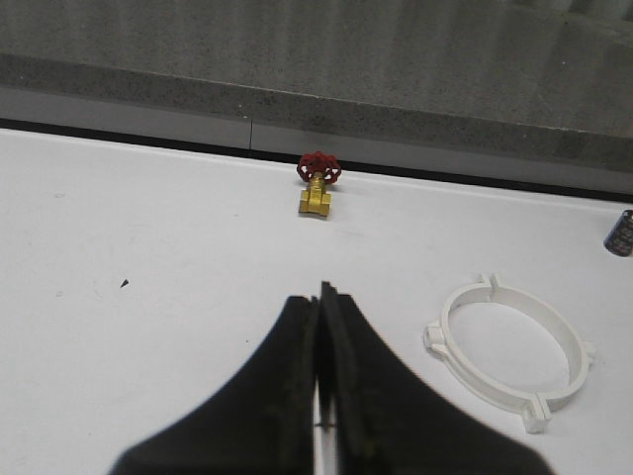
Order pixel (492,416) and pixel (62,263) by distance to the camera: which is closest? pixel (492,416)
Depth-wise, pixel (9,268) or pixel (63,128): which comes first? pixel (9,268)
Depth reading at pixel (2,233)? 18.0 inches
